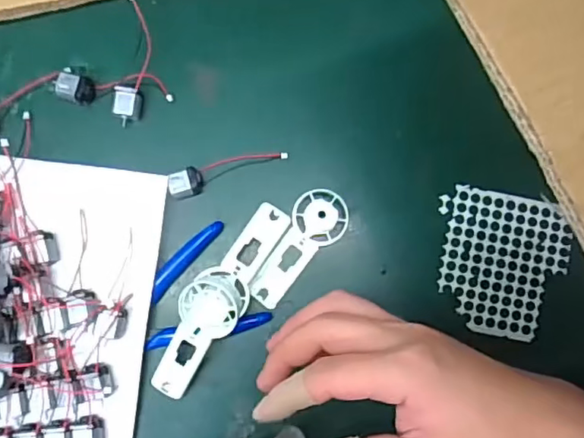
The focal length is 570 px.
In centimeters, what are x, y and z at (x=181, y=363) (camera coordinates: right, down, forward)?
(-7.5, 9.9, 38.5)

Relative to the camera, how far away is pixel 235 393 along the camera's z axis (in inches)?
16.07

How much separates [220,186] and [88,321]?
0.133 metres

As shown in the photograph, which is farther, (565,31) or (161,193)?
(161,193)

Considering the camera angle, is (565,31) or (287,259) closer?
(565,31)

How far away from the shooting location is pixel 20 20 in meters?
0.422

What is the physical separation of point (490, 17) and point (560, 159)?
0.199 ft

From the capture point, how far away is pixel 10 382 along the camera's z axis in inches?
15.18

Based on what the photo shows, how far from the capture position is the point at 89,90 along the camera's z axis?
0.419m

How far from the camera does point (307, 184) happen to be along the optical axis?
42.5 cm

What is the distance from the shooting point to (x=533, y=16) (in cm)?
23.1

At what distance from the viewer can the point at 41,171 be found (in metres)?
0.412

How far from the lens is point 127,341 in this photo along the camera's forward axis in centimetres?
39.7

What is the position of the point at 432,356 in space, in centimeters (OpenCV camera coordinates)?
(7.3, 7.2, 29.4)

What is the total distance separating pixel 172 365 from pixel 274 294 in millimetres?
87

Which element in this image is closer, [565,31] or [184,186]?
[565,31]

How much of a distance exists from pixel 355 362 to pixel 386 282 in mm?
131

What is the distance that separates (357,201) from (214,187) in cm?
10.7

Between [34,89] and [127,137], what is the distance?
7.6 centimetres

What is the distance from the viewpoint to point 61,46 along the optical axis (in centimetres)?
42.8

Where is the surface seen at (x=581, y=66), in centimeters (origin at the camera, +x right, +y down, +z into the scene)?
(11.5, -6.0, 22.9)
